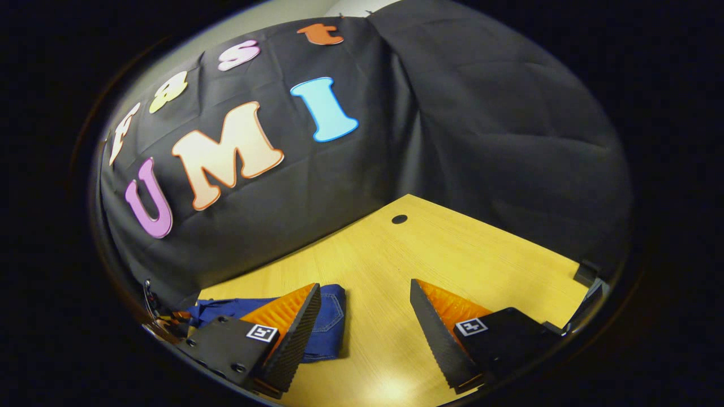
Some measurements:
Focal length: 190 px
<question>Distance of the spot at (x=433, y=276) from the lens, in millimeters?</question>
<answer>362 mm.</answer>
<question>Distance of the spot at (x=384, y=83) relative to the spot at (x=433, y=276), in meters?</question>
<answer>0.887 m.</answer>
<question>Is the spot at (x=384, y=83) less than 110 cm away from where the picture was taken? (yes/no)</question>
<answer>Yes.</answer>
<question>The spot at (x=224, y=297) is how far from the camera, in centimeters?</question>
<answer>49.1 cm.</answer>
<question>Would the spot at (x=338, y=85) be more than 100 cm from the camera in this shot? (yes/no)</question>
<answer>No.</answer>
